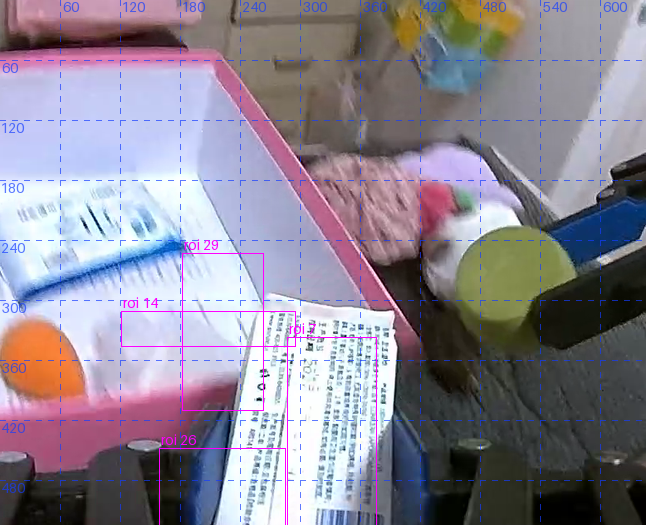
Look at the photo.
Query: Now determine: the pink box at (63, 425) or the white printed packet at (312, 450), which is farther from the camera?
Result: The pink box
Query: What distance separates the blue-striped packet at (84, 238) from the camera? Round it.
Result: Approx. 39 cm
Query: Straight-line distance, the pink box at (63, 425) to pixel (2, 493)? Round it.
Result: Approx. 13 cm
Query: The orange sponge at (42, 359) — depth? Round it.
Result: Approx. 29 cm
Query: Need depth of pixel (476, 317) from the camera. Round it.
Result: Approx. 19 cm
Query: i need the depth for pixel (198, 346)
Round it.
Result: Approx. 33 cm
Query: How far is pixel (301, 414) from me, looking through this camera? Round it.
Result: Approx. 15 cm
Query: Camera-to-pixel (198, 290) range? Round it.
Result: Approx. 40 cm
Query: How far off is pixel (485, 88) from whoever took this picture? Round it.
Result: Approx. 113 cm
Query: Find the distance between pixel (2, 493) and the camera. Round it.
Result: Approx. 8 cm
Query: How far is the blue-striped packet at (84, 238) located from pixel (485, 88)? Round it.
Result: Approx. 93 cm
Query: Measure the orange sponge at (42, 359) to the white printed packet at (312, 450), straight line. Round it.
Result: Approx. 20 cm
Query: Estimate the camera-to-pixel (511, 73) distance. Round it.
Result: Approx. 107 cm
